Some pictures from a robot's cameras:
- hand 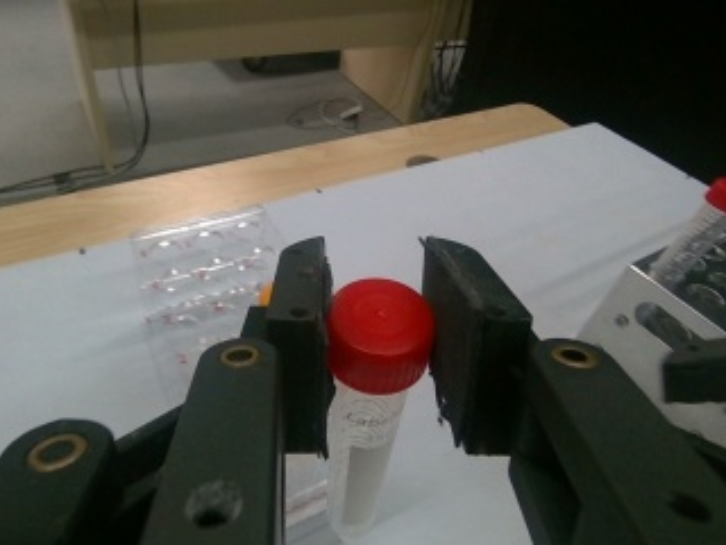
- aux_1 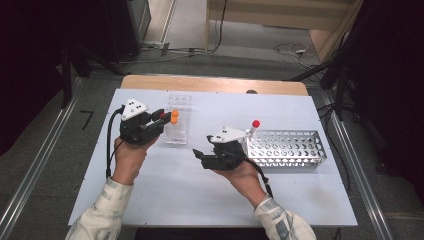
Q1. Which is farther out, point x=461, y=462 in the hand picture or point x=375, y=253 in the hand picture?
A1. Point x=375, y=253 in the hand picture

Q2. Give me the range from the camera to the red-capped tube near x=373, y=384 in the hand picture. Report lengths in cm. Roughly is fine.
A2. 10 cm

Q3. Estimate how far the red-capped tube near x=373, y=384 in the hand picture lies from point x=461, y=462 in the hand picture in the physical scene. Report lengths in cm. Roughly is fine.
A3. 20 cm

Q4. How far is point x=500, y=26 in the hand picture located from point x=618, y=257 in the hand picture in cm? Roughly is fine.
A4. 116 cm

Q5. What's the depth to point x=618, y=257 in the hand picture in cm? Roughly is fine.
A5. 44 cm

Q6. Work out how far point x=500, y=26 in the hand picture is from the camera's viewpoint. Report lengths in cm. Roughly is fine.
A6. 137 cm

